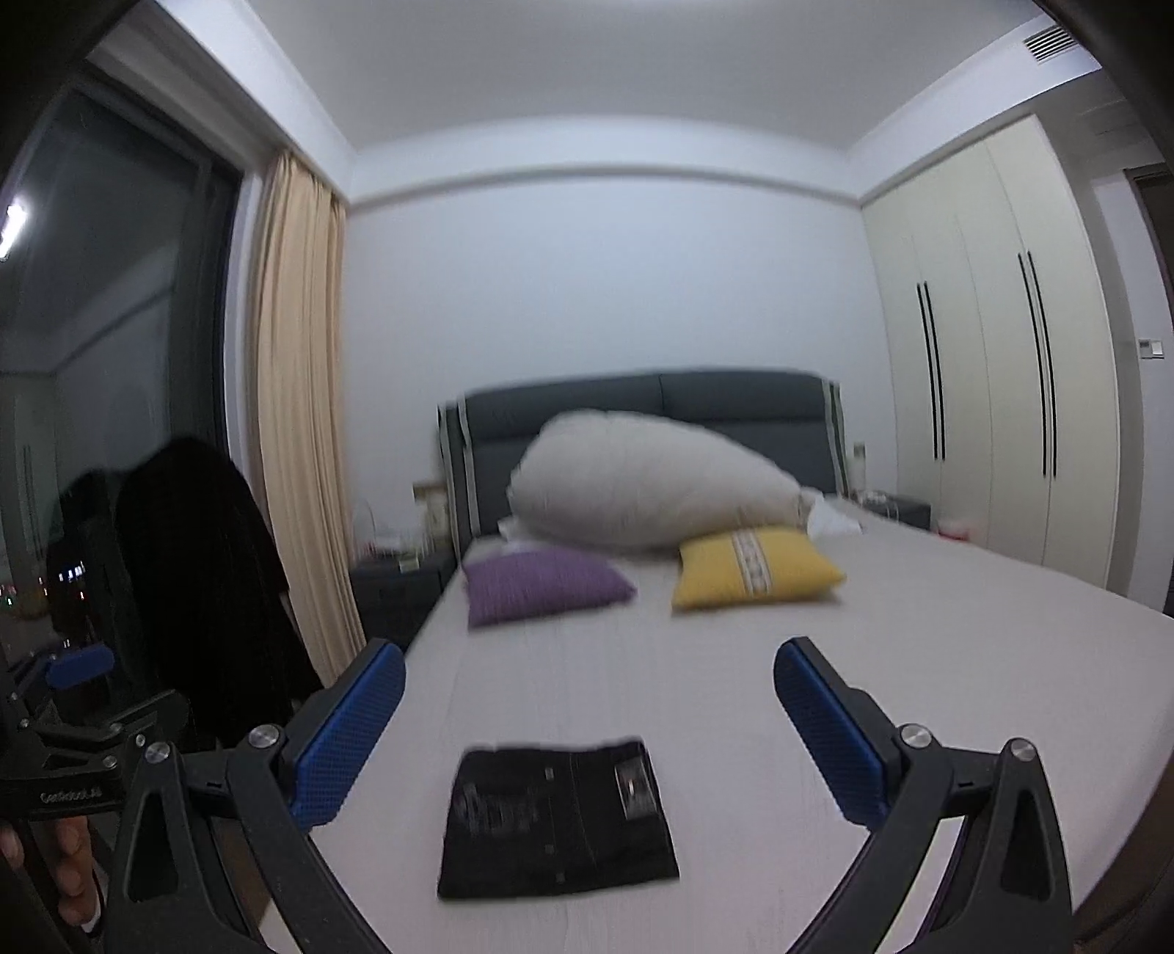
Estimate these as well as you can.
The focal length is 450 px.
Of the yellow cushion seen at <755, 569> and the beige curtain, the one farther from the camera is the beige curtain.
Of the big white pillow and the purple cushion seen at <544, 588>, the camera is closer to the purple cushion.
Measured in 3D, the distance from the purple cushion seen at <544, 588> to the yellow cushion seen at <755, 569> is 0.5 meters.
